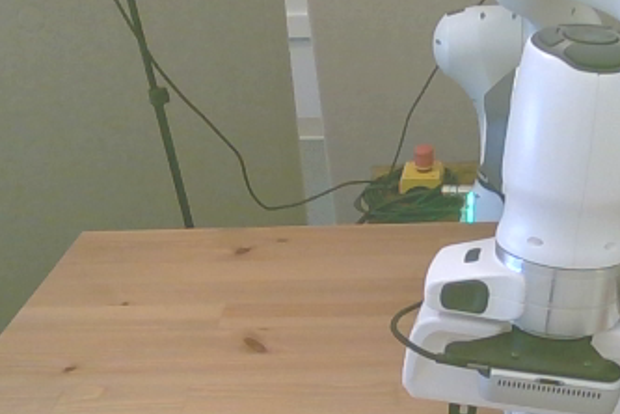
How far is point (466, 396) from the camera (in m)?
0.520
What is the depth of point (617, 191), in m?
0.421
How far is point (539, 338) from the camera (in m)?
0.476
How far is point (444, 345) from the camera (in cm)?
50.8
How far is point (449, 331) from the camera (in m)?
0.503
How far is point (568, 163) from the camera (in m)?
0.413
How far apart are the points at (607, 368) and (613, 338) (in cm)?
2.5
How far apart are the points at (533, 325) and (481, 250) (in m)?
0.070
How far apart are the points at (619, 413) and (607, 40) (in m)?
0.245
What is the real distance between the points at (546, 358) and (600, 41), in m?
0.207
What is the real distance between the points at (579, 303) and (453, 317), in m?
0.085
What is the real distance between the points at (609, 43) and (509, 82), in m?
0.096
